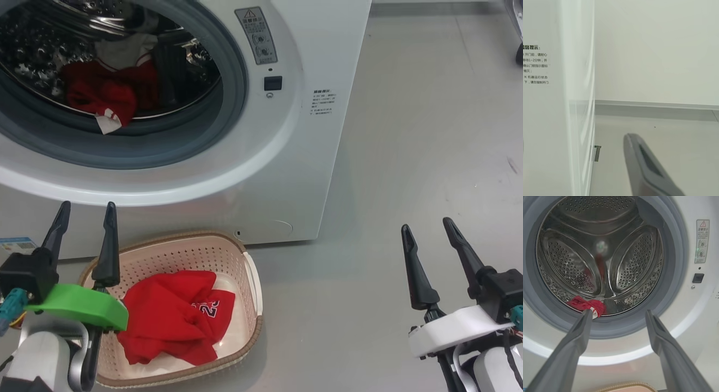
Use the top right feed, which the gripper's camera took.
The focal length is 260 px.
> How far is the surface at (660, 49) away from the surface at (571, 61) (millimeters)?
About 626 millimeters
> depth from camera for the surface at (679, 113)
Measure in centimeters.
About 107.2 centimeters
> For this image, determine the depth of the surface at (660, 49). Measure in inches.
About 34.5 inches
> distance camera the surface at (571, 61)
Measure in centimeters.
About 28.4 centimeters
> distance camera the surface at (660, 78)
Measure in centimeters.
About 92.6 centimeters
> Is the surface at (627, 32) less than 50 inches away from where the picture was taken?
Yes
